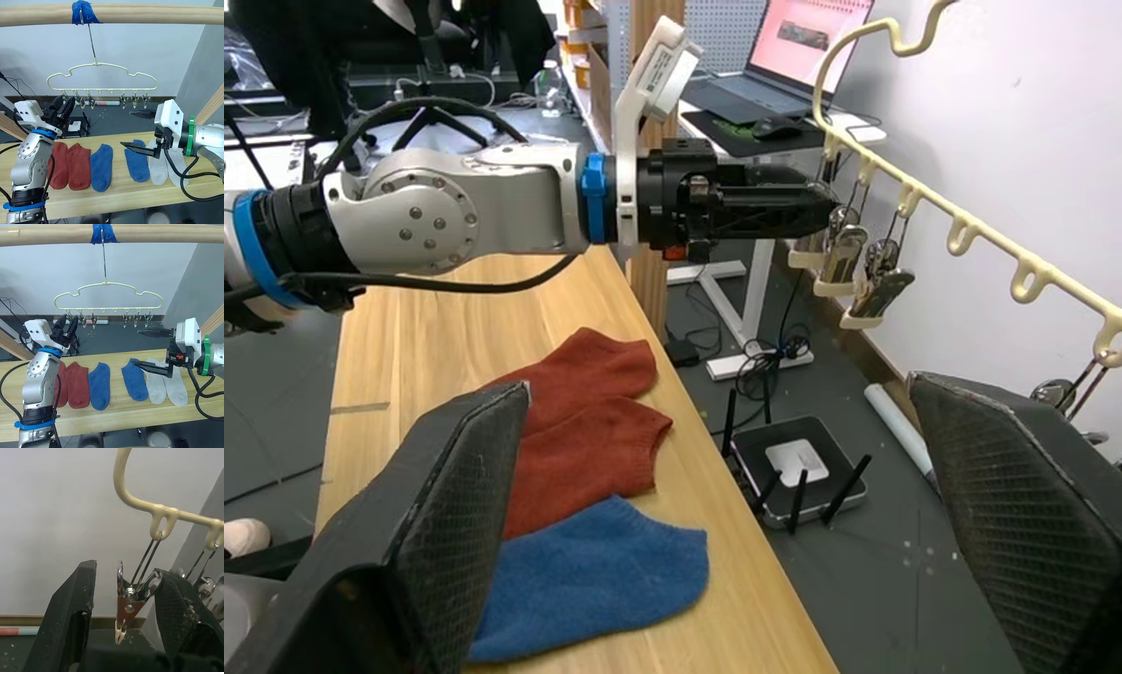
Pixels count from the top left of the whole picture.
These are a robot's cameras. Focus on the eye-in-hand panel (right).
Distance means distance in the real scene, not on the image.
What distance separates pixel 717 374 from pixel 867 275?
110.3cm

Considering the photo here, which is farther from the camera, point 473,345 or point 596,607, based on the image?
point 473,345

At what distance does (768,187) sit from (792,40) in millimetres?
1213

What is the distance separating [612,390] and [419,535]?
0.428 m

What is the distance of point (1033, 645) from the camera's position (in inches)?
2.80

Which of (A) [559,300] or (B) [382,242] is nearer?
(B) [382,242]

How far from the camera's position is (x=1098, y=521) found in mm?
61

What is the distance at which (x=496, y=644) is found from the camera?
31.2 centimetres

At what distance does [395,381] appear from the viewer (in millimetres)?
483

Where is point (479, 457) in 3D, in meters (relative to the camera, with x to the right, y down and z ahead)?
(-0.028, 0.018, 0.080)

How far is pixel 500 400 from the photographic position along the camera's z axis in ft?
0.298

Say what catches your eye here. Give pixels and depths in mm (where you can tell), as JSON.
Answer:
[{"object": "hanger", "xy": [955, 224]}, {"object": "rust-red socks", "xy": [575, 421], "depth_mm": 451}]

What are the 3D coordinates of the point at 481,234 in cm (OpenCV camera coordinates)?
(-10.2, -5.3, 29.2)

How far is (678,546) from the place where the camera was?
371 mm

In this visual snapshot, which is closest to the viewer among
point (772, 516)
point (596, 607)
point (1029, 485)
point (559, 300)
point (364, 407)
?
point (1029, 485)

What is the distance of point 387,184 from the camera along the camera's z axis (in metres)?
0.267

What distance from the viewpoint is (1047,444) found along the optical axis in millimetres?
71

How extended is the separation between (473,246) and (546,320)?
28.0 centimetres
